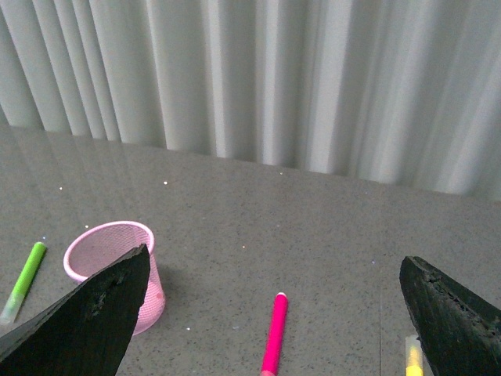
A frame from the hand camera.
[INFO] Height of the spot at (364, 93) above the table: 16.2 cm.
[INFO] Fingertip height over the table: 24.9 cm.
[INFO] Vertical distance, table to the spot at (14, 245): 0.0 cm.
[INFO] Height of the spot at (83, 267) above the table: 7.4 cm.
